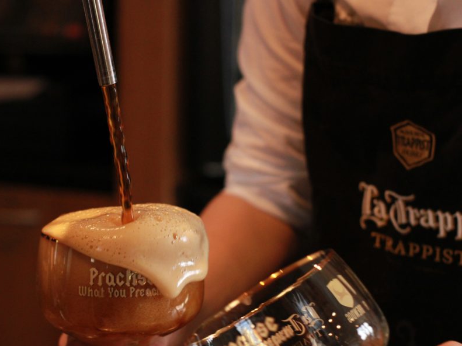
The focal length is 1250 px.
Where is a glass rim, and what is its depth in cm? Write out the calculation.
Location: (266, 282)
Edges: (186, 345), (333, 250)
Span in pixels = sqrt((333 - 186)**2 + (345 - 250)**2) = 175 px
Physical span ~ 9.0 cm
Distance from the camera = focal length * physical span / span in pixels = 1250 * 9.0 / 175 = 64.3 cm
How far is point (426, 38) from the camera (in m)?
0.756
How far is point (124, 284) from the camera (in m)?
0.566
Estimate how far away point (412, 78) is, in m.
0.775
